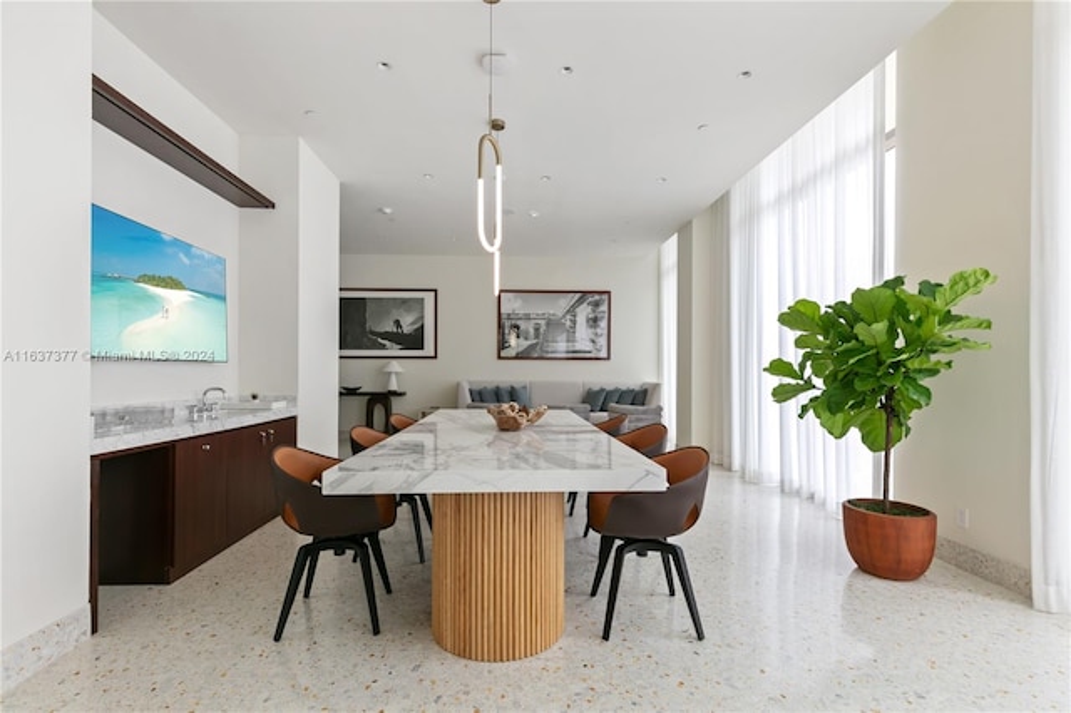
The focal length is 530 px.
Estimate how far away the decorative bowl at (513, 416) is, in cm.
285.1
